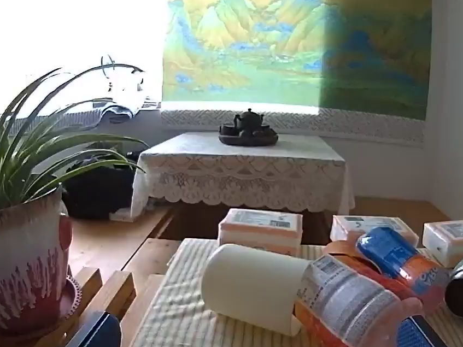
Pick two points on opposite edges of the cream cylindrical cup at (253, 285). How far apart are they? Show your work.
Actual span ≈ 7.0 cm
Opposite edges: (246, 323), (261, 250)
Span in pixels = √((261 − 246)² + (323 − 250)²) = 75 px
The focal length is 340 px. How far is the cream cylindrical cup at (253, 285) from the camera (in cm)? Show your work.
Distance = focal length × actual span / span in pixels = 340 × 7.0 / 75 = 31.7 cm
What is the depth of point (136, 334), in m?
0.30
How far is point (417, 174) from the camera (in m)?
1.79
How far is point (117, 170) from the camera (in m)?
1.30
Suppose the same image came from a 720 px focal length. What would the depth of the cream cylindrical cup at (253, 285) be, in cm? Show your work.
Distance = focal length × actual span / span in pixels = 720 × 7.0 / 75 = 67.2 cm
